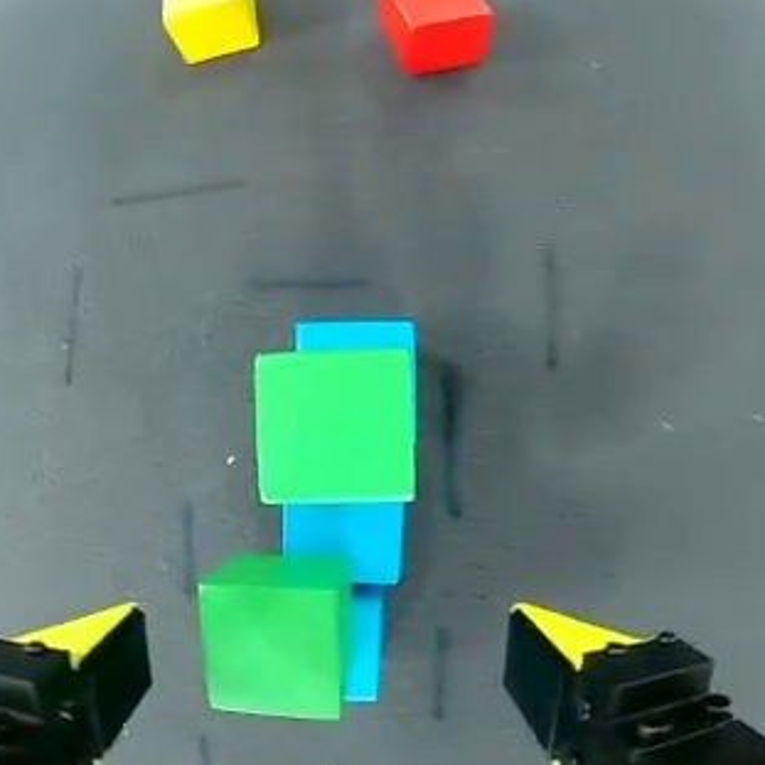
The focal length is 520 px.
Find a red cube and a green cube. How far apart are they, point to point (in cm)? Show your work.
Red cube: pixel (436, 18), depth ≈ 12.6 cm
Green cube: pixel (333, 412), depth ≈ 9.8 cm
Offset across the image ≈ 13.2 cm
Depth offset = 12.6 − 9.8 = 2.8 cm
Total distance = √(offset across the image² + depth offset²) = √(13.2² + 2.8²) = 13.5 cm
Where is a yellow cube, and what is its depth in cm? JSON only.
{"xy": [207, 11], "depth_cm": 13.5}
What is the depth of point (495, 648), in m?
0.153
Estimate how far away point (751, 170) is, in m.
0.141
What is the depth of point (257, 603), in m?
0.101
